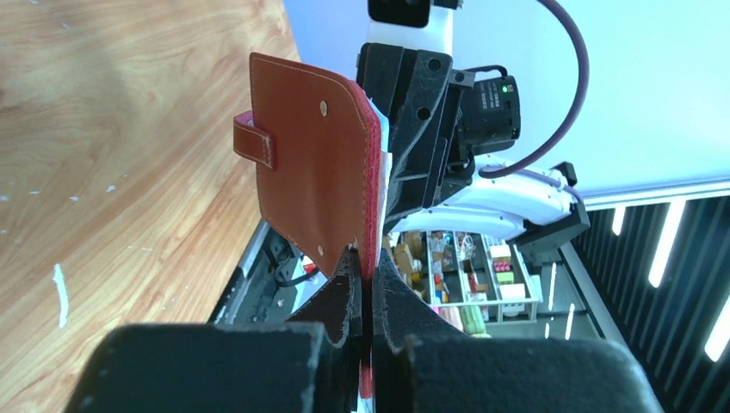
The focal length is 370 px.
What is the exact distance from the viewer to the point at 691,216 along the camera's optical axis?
2.926 meters

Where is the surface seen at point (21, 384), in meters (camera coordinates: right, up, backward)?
(-0.169, -0.084, -0.177)

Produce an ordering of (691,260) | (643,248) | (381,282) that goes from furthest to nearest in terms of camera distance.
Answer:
(643,248) > (691,260) > (381,282)

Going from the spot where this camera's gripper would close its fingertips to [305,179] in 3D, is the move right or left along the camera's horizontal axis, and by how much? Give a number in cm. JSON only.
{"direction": "left", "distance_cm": 2.7}

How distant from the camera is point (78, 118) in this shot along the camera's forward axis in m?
0.222

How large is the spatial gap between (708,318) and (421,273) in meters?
3.092

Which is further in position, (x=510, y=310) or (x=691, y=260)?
(x=510, y=310)

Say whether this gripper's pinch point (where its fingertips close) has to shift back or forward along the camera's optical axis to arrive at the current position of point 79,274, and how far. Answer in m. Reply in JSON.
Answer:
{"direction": "forward", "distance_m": 0.062}

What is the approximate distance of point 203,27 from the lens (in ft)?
1.200

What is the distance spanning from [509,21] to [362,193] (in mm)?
647

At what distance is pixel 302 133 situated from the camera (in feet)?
0.504

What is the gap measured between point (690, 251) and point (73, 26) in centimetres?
393.7

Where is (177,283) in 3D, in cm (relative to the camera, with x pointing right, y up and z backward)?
(-15.2, -5.7, -28.9)

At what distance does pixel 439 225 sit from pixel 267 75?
0.366 m

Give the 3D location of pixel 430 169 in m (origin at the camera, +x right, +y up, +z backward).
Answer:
(0.040, 0.028, -0.252)

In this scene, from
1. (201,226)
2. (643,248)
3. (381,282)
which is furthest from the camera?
(643,248)

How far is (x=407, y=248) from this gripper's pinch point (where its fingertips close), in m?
5.168

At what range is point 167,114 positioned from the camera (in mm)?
300

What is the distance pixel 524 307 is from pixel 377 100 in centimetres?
485.3

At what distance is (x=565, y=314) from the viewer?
14.372ft

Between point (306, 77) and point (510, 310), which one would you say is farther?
point (510, 310)

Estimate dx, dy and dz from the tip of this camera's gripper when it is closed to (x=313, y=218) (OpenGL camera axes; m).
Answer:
(-0.024, 0.014, -0.015)

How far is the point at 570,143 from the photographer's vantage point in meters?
0.742

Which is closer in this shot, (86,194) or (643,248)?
(86,194)

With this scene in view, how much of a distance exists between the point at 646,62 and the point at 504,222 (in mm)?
427

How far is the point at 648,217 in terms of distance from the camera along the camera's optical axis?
3.431m

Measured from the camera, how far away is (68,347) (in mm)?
200
